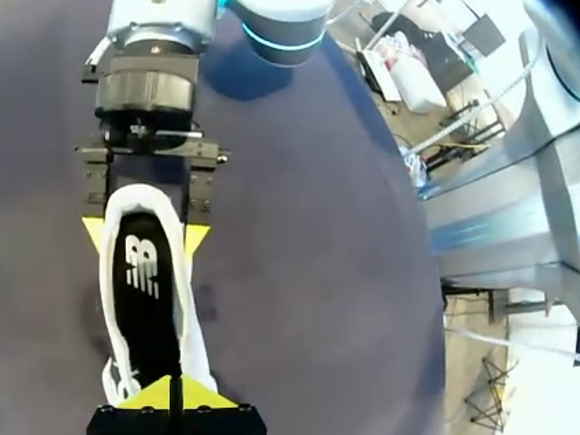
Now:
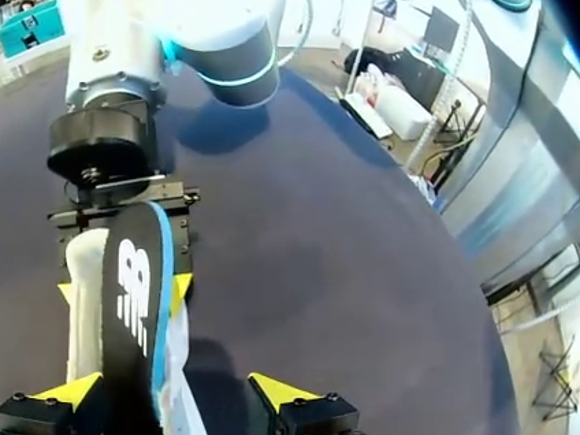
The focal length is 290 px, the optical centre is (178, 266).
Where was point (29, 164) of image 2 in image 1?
[40, 75]
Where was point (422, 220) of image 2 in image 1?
[406, 211]
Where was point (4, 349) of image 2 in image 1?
[12, 268]
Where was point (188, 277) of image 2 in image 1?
[203, 229]
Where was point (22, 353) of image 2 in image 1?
[31, 273]
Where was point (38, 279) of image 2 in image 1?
[49, 200]
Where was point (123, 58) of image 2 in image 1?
[182, 7]
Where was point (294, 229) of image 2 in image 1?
[296, 191]
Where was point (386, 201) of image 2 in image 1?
[381, 186]
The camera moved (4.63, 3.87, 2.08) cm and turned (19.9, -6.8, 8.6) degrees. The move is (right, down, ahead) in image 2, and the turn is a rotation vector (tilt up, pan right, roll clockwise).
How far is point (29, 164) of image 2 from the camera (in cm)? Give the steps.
In image 1: (40, 75)
Lens distortion: too large to triangulate
Estimated depth ≈ 39.4 cm
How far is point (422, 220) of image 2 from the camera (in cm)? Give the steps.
In image 1: (406, 211)
Lens distortion: too large to triangulate
Estimated depth ≈ 29.2 cm
